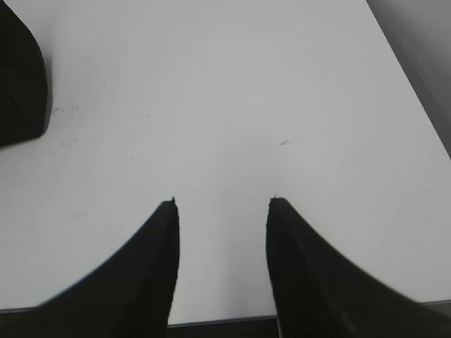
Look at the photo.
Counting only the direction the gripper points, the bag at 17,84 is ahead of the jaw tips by 28.5 centimeters.
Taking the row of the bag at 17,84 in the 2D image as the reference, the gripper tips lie below it.
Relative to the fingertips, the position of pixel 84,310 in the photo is lower.
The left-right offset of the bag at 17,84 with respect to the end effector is 21.9 centimeters to the left.
